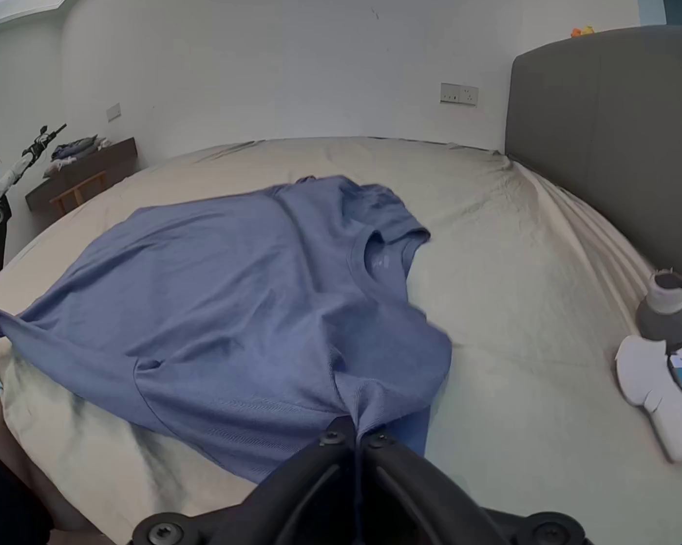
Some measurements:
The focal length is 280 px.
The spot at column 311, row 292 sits 9.6 in from the camera.
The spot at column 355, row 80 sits 44.2 in from the camera.
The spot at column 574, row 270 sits 11.1 in from the camera.
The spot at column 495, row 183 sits 23.6 in from the camera.
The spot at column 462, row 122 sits 44.3 in from the camera.
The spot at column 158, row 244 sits 15.2 in from the camera.
